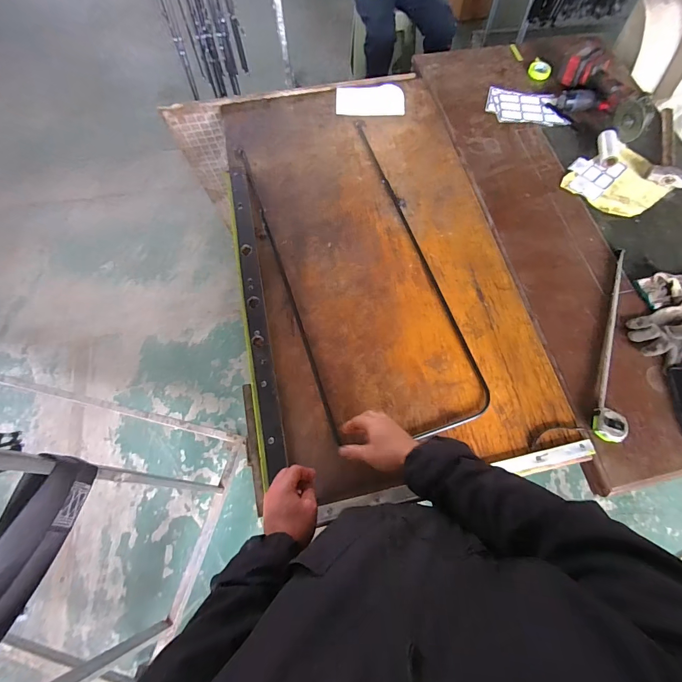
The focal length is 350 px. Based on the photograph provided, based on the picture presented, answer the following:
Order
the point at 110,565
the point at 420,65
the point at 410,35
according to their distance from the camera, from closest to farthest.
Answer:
the point at 420,65, the point at 110,565, the point at 410,35

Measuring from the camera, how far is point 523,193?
917 millimetres

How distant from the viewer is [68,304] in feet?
5.61

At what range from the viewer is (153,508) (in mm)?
1364

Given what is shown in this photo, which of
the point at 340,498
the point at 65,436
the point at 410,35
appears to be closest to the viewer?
the point at 340,498

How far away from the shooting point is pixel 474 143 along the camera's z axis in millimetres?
1004

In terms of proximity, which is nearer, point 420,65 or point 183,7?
point 420,65

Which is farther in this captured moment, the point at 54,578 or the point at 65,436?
the point at 65,436

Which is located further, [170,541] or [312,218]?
[170,541]

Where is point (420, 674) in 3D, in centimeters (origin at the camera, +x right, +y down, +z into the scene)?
(4.6, 19.1, 19.6)

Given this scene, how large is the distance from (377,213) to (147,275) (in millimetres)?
1321

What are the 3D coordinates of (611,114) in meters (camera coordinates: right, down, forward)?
(0.820, -0.685, 1.027)

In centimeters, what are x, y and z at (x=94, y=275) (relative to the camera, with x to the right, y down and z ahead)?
(-116.1, -30.9, 175.4)

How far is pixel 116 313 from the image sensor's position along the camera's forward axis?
1704 mm

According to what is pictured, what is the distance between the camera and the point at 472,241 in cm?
87.3

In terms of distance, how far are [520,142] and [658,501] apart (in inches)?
56.49

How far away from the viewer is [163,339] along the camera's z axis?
1630 millimetres

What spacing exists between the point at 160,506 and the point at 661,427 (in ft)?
5.14

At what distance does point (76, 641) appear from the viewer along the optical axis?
122.5 centimetres

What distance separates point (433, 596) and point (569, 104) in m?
1.33

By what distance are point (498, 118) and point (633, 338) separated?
760mm

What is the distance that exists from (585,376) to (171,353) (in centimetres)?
152.9

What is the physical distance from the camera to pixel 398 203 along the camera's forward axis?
3.050 feet
